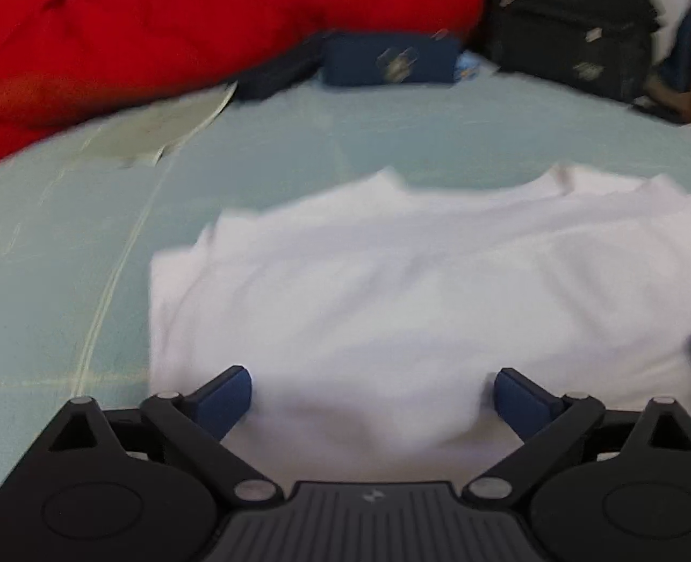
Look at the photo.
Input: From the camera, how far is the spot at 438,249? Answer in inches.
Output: ~8.4 inches
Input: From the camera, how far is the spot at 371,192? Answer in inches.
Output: ~10.1 inches
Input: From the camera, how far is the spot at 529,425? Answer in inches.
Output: ~4.1 inches
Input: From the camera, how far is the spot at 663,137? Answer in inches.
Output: ~17.2 inches
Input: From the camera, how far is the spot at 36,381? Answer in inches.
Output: ~6.5 inches
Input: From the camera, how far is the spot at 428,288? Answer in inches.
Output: ~7.5 inches
